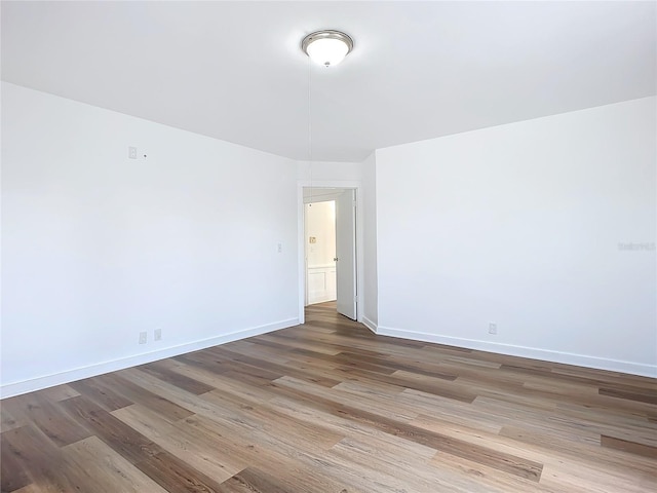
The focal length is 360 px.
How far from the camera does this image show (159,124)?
3.87 meters

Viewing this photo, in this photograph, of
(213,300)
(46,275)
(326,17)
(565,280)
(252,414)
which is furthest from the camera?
(213,300)

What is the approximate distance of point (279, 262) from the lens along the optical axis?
532 cm

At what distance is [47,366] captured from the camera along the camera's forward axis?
310 cm

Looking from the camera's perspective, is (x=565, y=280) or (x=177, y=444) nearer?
(x=177, y=444)

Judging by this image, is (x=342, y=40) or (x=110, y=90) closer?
(x=342, y=40)

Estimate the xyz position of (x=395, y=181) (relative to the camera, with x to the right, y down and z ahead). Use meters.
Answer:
(0.90, -0.87, 4.81)

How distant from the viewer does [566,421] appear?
2.46 meters

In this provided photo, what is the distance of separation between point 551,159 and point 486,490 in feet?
10.6

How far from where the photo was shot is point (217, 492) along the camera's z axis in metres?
1.76

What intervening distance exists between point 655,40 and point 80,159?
14.9 ft

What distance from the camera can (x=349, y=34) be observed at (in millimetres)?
2246

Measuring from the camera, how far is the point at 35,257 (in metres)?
3.03

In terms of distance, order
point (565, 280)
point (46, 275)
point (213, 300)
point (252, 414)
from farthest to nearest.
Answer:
1. point (213, 300)
2. point (565, 280)
3. point (46, 275)
4. point (252, 414)

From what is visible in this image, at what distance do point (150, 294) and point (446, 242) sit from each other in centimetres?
343

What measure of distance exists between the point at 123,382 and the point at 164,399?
24.9 inches

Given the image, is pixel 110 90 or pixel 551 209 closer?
pixel 110 90

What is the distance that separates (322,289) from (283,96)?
17.6 feet

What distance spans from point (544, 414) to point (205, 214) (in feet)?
12.6

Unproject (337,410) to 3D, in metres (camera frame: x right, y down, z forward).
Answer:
(0.06, 1.21, 2.65)

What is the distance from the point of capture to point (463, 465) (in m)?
1.96

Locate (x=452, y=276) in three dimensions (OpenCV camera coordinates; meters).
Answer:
(1.51, 0.37, 4.37)

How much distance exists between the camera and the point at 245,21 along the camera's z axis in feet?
6.95
